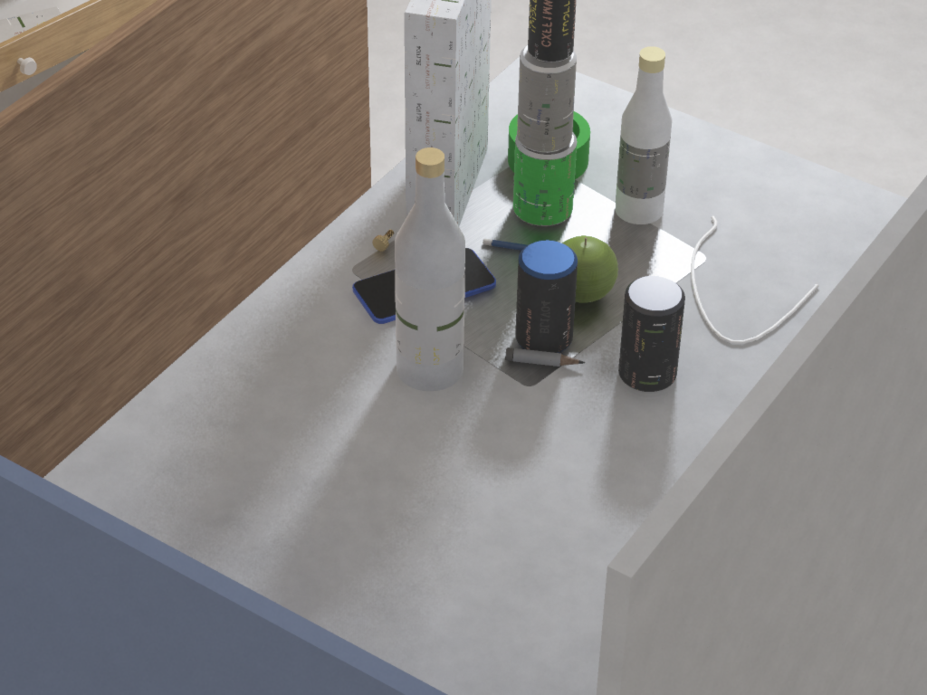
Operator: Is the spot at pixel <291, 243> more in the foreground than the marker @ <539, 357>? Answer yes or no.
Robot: No
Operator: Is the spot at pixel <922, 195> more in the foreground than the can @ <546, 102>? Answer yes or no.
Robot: Yes
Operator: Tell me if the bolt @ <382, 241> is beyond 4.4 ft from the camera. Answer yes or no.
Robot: Yes
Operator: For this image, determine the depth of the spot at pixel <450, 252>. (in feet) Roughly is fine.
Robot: 7 ft
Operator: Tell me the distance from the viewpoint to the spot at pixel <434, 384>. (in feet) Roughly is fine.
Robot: 8 ft
